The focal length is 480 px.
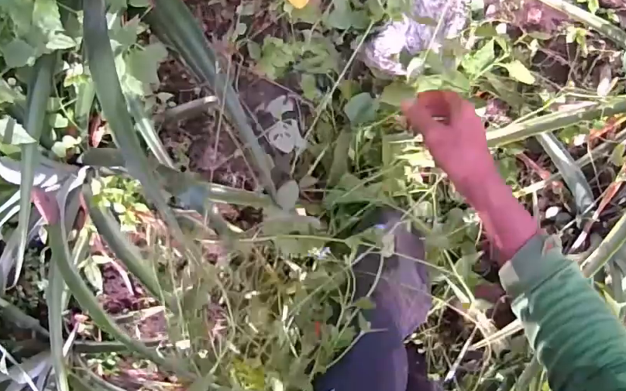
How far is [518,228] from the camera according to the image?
17.24 inches

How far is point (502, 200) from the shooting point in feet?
1.472

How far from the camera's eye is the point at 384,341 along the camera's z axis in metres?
0.587

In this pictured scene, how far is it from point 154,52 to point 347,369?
52.8 centimetres

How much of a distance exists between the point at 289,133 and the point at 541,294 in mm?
417

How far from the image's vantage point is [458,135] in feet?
1.581

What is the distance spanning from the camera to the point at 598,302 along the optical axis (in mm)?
374

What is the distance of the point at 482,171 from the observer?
0.465m

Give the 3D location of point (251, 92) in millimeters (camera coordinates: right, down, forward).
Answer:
(-119, -199, 897)

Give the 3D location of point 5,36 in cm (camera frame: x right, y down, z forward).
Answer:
(-45.3, -23.0, 55.9)

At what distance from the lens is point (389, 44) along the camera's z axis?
72.6 cm

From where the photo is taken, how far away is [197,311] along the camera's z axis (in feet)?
2.296

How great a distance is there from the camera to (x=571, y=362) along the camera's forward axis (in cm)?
37.1

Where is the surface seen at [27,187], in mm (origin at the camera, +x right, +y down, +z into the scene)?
(-426, -12, 614)
